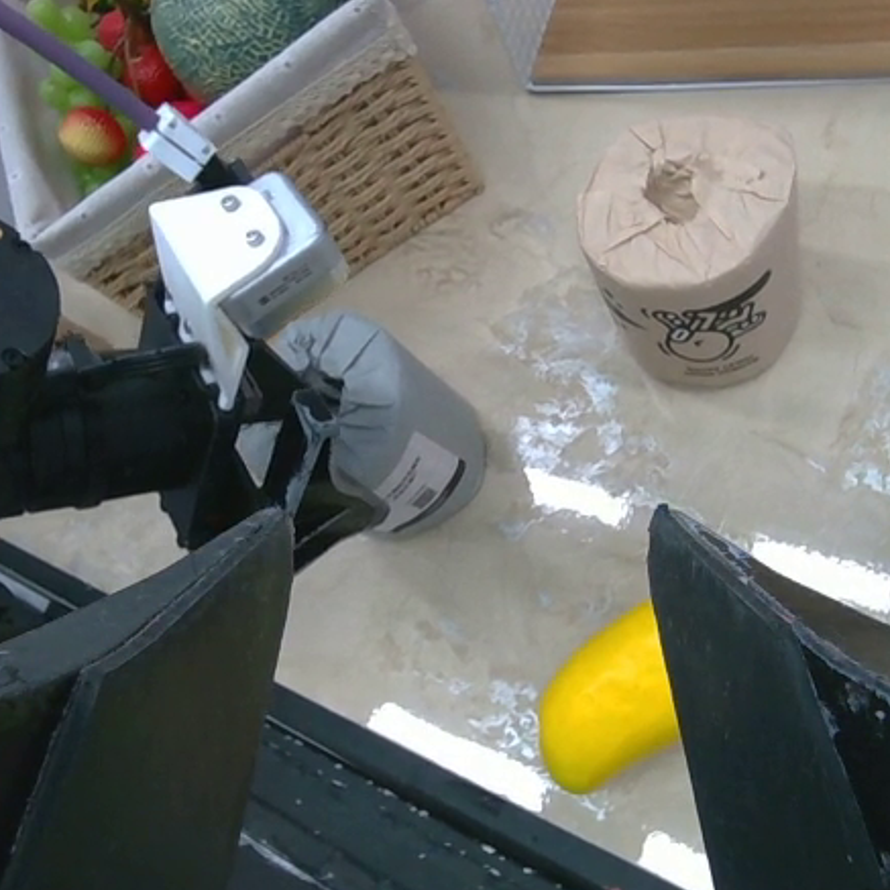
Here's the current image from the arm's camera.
- Determine the physical width of the tan printed roll at pixel x=687, y=210.
- Approximately 10.3 cm
- Compare the depth of the wicker fruit basket at pixel x=343, y=113 and the yellow mango at pixel x=605, y=709. Which is farther?
- The wicker fruit basket
